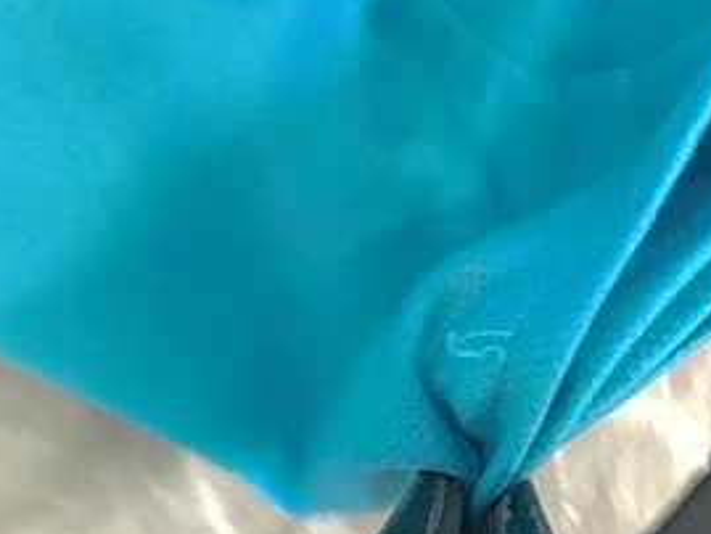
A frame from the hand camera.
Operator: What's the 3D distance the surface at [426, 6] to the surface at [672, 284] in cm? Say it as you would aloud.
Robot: nine centimetres
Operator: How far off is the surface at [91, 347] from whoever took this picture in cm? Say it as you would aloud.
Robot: nineteen centimetres
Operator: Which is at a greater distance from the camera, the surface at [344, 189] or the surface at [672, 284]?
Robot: the surface at [344, 189]
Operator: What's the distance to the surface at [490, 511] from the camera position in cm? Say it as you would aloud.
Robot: twelve centimetres
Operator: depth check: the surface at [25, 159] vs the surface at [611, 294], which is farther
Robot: the surface at [25, 159]
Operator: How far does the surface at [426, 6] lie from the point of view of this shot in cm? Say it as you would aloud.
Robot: twenty-one centimetres
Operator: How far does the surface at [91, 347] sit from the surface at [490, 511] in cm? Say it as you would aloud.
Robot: ten centimetres
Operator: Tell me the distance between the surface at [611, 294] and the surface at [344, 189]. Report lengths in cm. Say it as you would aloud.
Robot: eight centimetres
